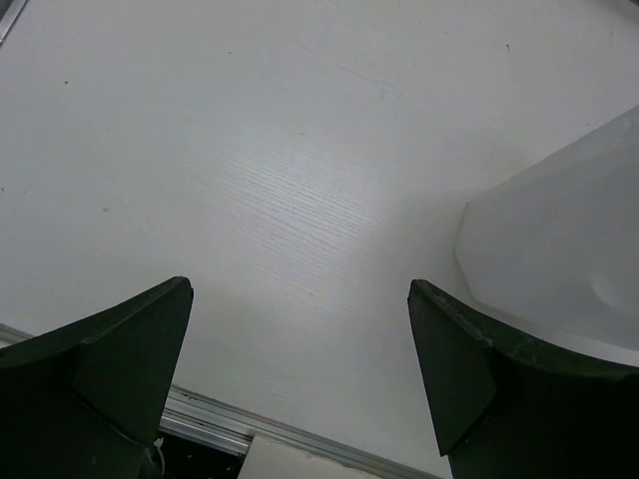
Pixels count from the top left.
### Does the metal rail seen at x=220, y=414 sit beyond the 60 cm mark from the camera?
No.

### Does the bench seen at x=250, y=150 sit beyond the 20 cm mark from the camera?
Yes.

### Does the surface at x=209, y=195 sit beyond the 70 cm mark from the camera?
No.

